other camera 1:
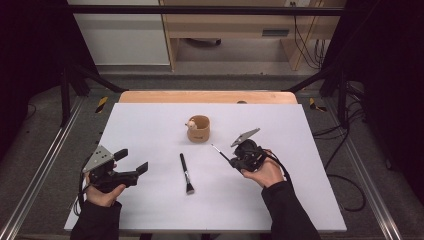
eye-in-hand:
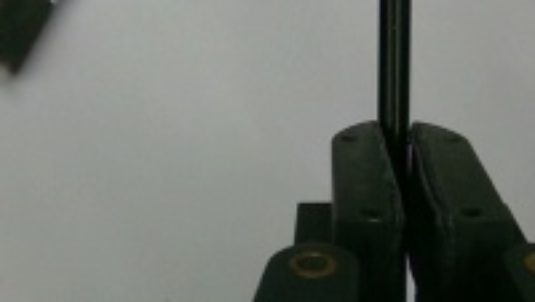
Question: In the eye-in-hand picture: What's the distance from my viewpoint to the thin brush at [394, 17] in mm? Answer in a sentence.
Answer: I'd estimate 84 mm.

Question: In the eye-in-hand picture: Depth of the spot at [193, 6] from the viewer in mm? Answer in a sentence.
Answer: Its depth is about 203 mm.

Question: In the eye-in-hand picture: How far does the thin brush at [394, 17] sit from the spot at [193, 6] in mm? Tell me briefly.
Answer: ~130 mm

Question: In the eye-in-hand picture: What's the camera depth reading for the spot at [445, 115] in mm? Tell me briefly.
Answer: Somewhere near 179 mm.

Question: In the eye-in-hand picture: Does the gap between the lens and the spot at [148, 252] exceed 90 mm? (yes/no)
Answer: Yes.

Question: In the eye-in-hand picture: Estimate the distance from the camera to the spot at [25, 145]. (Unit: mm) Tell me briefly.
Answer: Around 200 mm.

